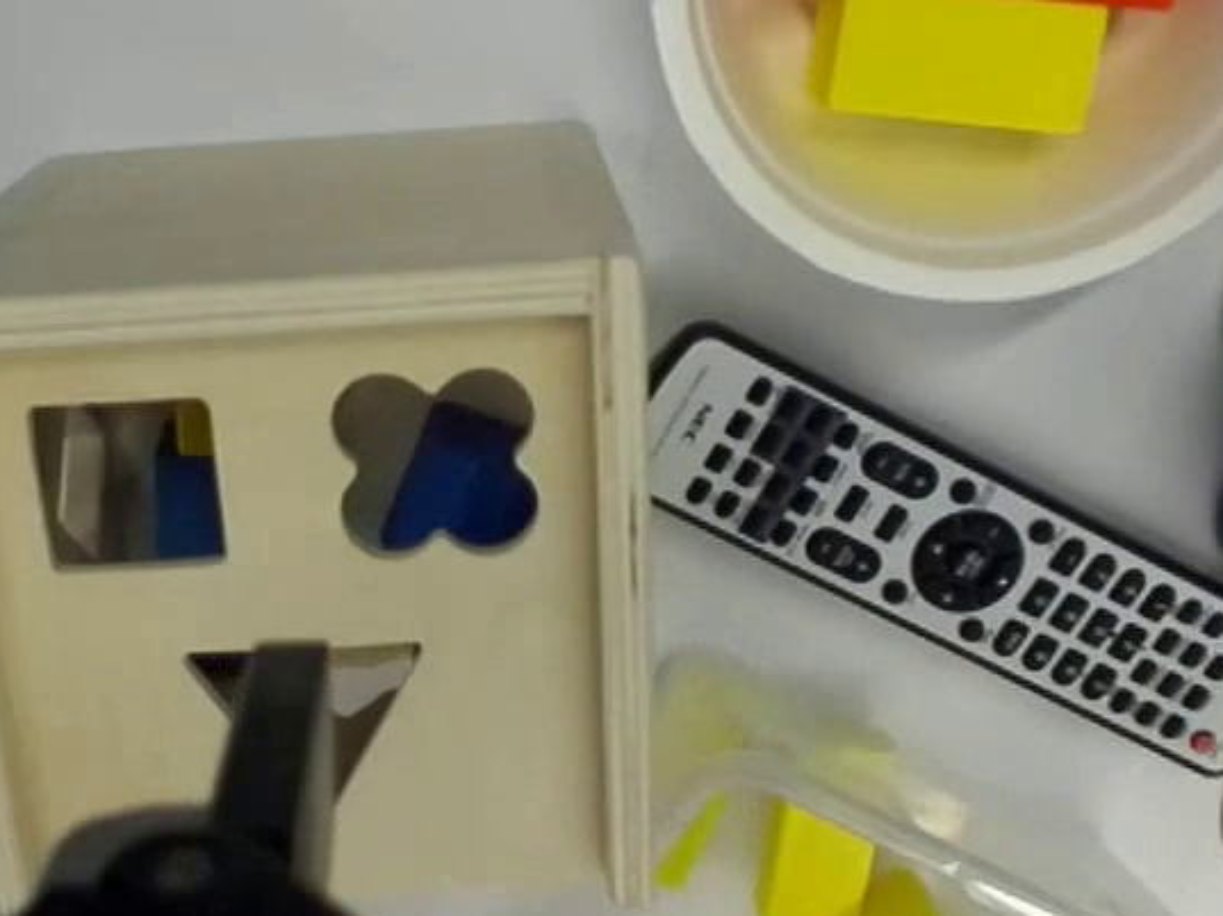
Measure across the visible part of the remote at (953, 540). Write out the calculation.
Actual size ≈ 5.1 cm
Edges: (909, 628), (991, 467)
Apparent size = √((991 − 909)² + (628 − 467)²) = 181 px
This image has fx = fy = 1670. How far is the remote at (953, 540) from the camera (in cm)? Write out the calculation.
Distance = focal length × actual size / apparent size = 1670 × 5.1 / 181 = 47.1 cm
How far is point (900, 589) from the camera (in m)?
0.47
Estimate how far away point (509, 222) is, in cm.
33.1
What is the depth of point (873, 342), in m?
0.46
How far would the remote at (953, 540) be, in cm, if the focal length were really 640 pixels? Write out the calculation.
Distance = focal length × actual size / apparent size = 640 × 5.1 / 181 = 18.0 cm
